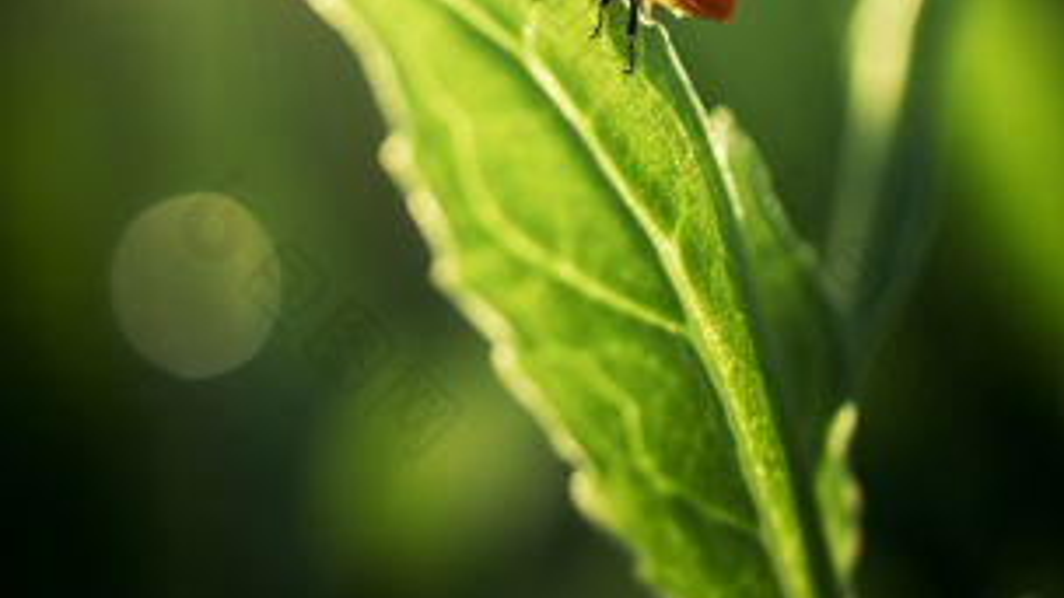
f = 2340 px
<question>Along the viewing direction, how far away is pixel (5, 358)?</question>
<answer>0.088m.</answer>
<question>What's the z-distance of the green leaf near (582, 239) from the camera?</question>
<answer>0.060m.</answer>
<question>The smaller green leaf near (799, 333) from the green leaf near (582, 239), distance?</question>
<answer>0.007m.</answer>
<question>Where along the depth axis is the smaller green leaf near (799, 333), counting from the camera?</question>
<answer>0.063m.</answer>
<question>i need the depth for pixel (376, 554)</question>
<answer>0.092m.</answer>
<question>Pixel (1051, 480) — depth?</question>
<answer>0.086m.</answer>
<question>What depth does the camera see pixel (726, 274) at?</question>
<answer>0.060m.</answer>
